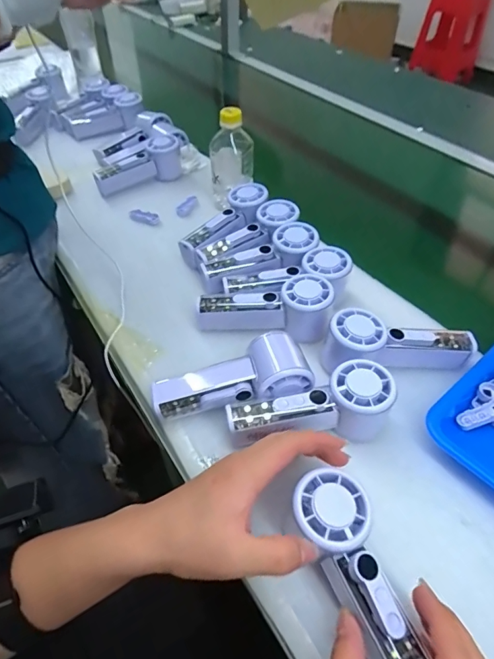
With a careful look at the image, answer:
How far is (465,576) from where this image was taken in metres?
0.329

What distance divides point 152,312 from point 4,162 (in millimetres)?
443

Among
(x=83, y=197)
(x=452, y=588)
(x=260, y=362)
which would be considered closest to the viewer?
(x=452, y=588)

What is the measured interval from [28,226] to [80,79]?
624 mm

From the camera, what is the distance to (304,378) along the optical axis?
0.399m

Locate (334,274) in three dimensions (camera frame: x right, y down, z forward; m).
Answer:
(0.101, -0.064, 0.483)

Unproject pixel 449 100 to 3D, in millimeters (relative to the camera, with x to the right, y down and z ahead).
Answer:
(680, -771, 1401)

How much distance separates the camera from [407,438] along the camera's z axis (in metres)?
0.398

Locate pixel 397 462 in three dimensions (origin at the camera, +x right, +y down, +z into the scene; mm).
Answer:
(139, 123, 384)

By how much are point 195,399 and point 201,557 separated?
0.154m

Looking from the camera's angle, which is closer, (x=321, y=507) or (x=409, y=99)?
(x=321, y=507)

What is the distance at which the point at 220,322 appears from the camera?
0.482m

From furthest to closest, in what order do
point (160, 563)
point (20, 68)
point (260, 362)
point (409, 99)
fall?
point (409, 99), point (20, 68), point (260, 362), point (160, 563)

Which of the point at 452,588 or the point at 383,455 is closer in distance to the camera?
the point at 452,588

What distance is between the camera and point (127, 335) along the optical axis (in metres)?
0.492

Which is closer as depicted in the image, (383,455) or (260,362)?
(383,455)

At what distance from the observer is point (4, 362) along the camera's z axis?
0.493m

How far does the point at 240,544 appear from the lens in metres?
0.270

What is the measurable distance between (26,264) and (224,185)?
32.0cm

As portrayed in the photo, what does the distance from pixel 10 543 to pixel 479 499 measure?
38.3 centimetres

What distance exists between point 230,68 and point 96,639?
147.6 cm

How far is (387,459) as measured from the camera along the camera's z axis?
0.386 meters

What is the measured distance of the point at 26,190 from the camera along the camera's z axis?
50.6cm
